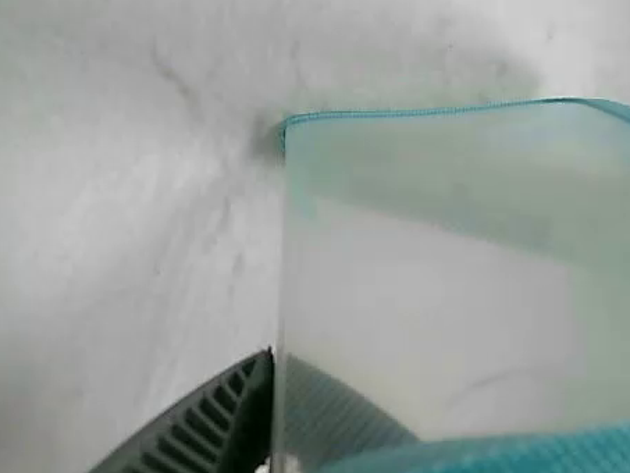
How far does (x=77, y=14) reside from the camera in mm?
253

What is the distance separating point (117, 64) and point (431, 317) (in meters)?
0.161

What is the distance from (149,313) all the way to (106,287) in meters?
0.021

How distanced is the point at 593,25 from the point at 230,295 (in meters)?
0.186

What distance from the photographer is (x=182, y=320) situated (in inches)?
10.40

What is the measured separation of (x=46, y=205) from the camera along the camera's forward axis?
0.258 m

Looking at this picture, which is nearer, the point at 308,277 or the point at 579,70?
the point at 308,277

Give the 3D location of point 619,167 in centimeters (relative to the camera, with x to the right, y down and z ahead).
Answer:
(9.6, -2.2, 20.0)

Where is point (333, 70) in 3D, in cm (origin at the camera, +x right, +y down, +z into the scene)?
(0.7, -6.8, 25.8)

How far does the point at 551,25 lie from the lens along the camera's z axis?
26.0 centimetres

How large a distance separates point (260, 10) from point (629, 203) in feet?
0.510

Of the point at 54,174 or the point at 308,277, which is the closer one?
the point at 308,277

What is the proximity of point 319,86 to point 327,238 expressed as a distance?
9.0 cm

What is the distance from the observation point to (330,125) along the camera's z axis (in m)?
0.245

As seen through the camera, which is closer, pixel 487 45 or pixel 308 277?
pixel 308 277

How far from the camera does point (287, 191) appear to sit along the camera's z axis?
237 millimetres

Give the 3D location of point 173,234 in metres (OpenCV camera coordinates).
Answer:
(-0.059, -0.001, 0.261)

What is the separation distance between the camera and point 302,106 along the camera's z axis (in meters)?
0.259

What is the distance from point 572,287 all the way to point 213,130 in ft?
0.488

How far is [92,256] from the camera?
0.260 metres

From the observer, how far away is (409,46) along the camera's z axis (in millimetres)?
258
